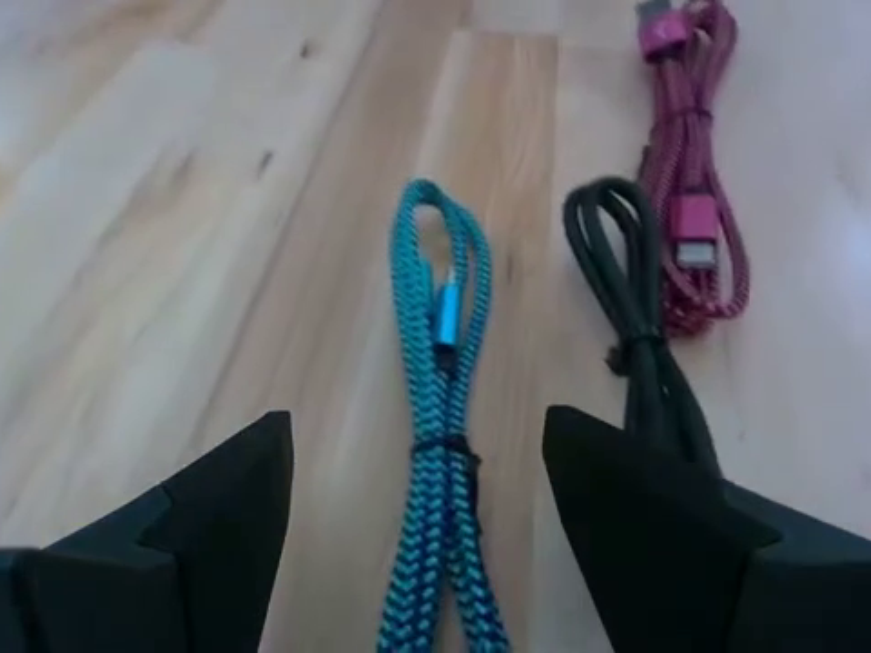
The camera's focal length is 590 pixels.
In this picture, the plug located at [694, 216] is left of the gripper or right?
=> right
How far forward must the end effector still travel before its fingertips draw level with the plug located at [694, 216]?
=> 51 millimetres
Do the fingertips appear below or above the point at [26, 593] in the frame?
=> above
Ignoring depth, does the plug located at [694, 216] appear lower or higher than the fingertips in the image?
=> higher
